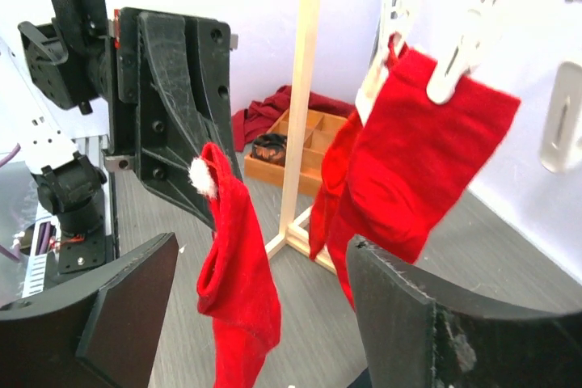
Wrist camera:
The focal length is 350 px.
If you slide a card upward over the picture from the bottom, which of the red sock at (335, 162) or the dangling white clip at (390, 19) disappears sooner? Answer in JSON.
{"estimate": "the red sock"}
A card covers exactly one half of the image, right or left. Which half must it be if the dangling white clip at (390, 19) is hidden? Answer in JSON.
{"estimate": "right"}
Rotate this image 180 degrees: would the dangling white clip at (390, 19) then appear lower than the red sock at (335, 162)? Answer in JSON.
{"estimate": "yes"}
